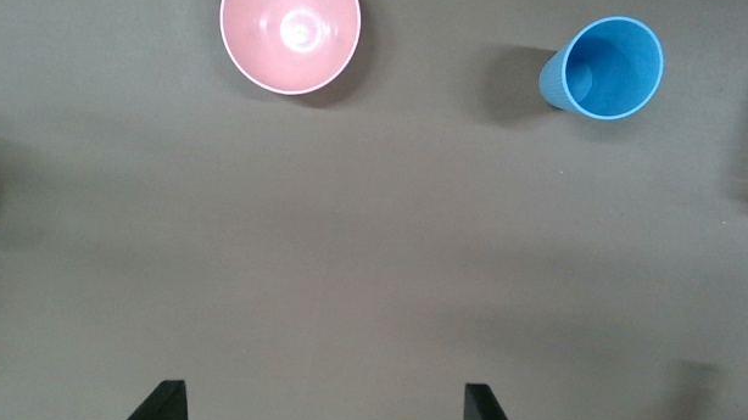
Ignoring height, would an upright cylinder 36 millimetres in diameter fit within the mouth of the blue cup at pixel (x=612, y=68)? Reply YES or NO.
YES.

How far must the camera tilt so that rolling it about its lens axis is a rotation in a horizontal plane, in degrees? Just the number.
10

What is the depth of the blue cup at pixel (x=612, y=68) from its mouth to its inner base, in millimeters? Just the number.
103

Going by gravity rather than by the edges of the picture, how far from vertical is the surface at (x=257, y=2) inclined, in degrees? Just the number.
40

